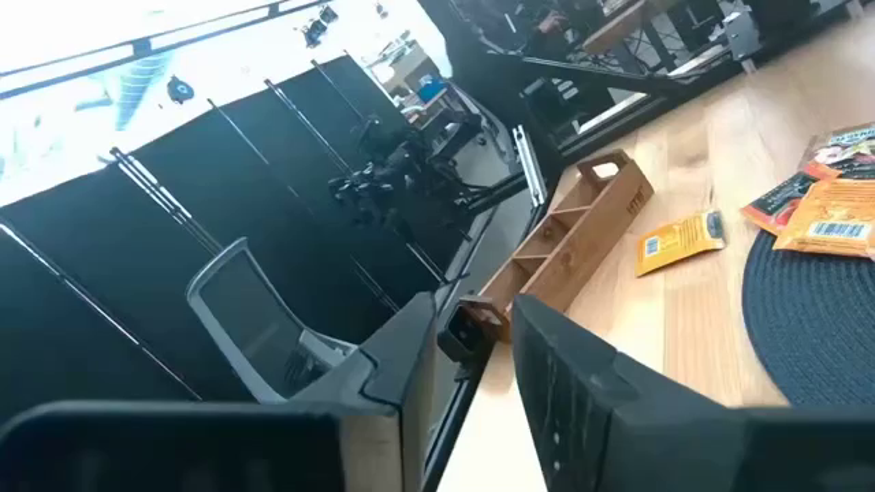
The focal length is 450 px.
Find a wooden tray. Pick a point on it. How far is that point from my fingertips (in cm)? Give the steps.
Where the fingertips would meet: at (479, 322), depth ≈ 10.9 cm
Wooden tray: at (551, 265), depth ≈ 43.7 cm
Ahead = object depth − fingertip depth = 43.7 − 10.9 = 32.8 cm
Right of the fingertips ≈ 10.3 cm
Down from the fingertips ≈ 0.1 cm
Total distance = √(ahead² + right² + down²) = √(32.8² + 10.3² + 0.1²) = 34.4 cm
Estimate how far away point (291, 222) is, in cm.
239.5
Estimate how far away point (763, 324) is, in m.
0.284
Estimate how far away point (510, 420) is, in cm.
37.3
